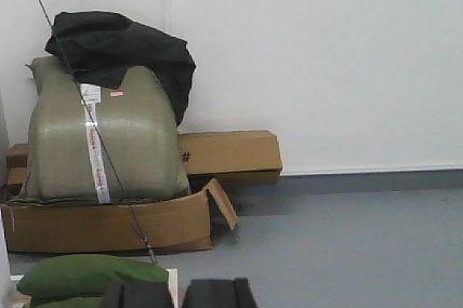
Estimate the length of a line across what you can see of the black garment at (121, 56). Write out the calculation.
Actual span ≈ 59.8 cm
Edge pixels: (53, 28), (191, 86)
Span in pixels = √((191 - 53)² + (86 - 28)²) = 150 px
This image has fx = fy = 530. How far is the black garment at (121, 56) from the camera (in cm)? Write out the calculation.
Depth = focal length · actual span / span in pixels = 530 · 59.8 / 150 = 211.3 cm
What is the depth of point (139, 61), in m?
2.16
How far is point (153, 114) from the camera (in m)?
2.05
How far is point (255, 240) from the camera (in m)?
2.21
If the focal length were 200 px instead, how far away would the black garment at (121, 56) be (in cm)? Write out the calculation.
Depth = focal length · actual span / span in pixels = 200 · 59.8 / 150 = 79.7 cm
